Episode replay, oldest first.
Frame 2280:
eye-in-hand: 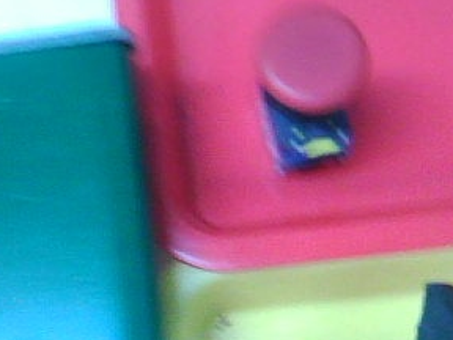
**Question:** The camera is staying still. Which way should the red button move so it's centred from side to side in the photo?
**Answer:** left

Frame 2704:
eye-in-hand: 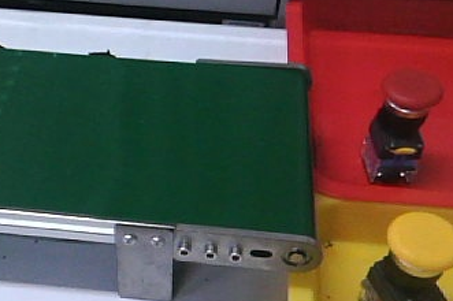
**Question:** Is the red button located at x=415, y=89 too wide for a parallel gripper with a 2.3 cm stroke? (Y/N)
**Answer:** Y

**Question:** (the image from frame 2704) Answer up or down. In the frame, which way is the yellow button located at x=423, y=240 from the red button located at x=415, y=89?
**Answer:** down

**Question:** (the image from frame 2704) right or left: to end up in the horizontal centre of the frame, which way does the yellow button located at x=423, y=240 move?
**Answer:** left

